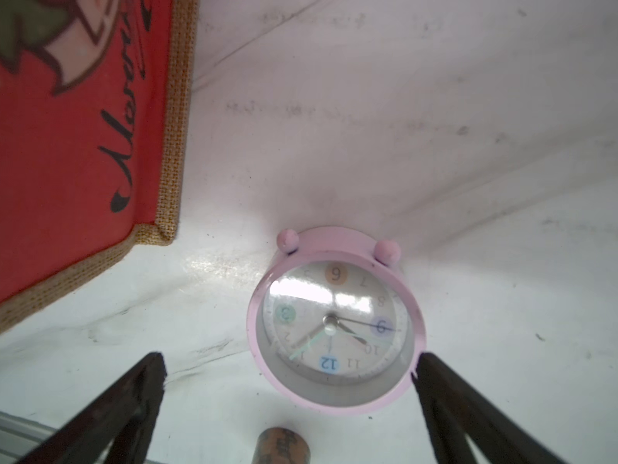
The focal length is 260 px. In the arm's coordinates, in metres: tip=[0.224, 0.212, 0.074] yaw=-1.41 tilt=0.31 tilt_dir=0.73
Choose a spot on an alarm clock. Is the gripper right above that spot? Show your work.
Alarm clock: pixel (335, 322)
Spot straight below the gripper: (304, 309)
Gap right in the picture ≈ 0.016 m
Gap up in the picture ≈ -0.006 m
Picture right, in the arm's axes = (cos(yaw), sin(yaw)) = (cos(-1.41), sin(-1.41)) = (0.160, -0.987)
Picture up, in the arm's axes = (-sin(yaw), cos(yaw)) = (0.987, 0.160)
Move = gap right × picture right + gap up × picture up = 0.016 × (0.160, -0.987) + (-0.006) × (0.987, 0.160) = (-0.003, -0.017) m
Target = tip + move = (0.224, 0.212) + (-0.003, -0.017) = (0.221, 0.195) m
Distance to move = √((-0.003)² + (-0.017)²) = 0.017 m
Lined up (within 0.02 m)? 0.017 < 0.02, so yes
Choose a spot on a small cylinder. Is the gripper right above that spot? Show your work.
Small cylinder: pixel (284, 446)
Spot straight below the gripper: (304, 309)
Gap right in the picture ≈ -0.014 m
Gap up in the picture ≈ -0.104 m
Picture right, in the arm's axes = (cos(yaw), sin(yaw)) = (cos(-1.41), sin(-1.41)) = (0.160, -0.987)
Picture up, in the arm's axes = (-sin(yaw), cos(yaw)) = (0.987, 0.160)
Move = gap right × picture right + gap up × picture up = -0.014 × (0.160, -0.987) + (-0.104) × (0.987, 0.160) = (-0.105, -0.003) m
Target = tip + move = (0.224, 0.212) + (-0.105, -0.003) = (0.119, 0.209) m
Distance to move = √((-0.105)² + (-0.003)²) = 0.105 m
Lined up (within 0.02 m)? 0.105 ≥ 0.02, so no
